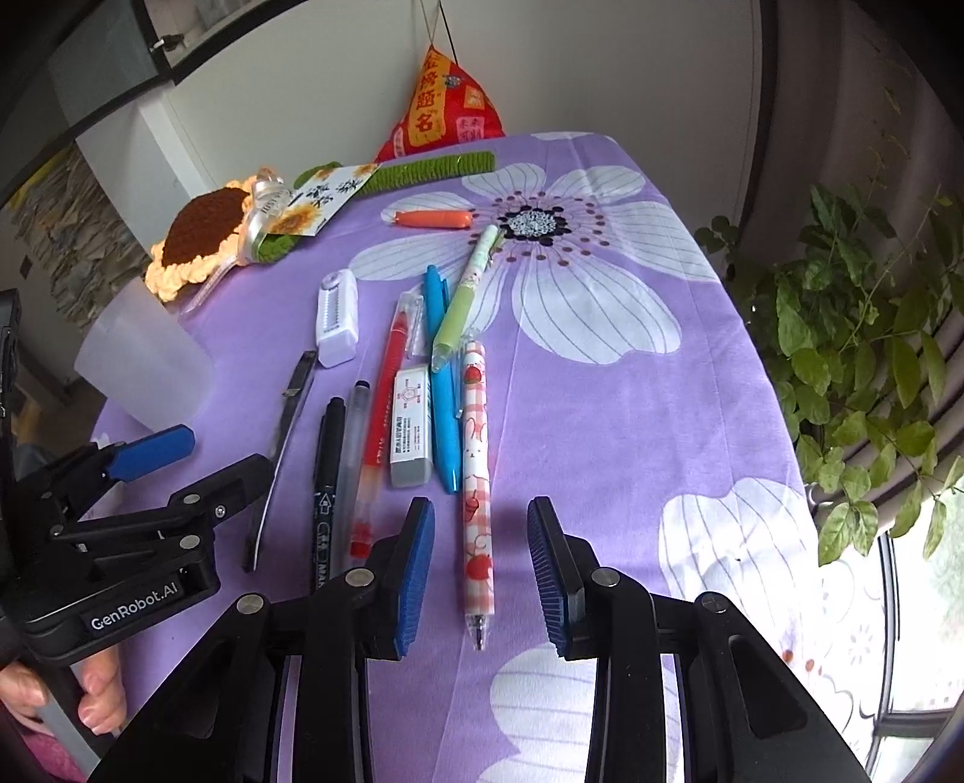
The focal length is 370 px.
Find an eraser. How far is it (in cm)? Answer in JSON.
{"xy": [411, 428], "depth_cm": 15.3}
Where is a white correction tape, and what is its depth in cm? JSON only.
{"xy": [338, 320], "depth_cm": 19.5}
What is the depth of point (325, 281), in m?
0.215
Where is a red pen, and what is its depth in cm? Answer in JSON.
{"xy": [383, 410], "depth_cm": 16.4}
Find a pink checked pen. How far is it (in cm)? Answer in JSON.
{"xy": [476, 482], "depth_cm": 13.7}
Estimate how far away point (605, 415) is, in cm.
14.9
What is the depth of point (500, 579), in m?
0.123
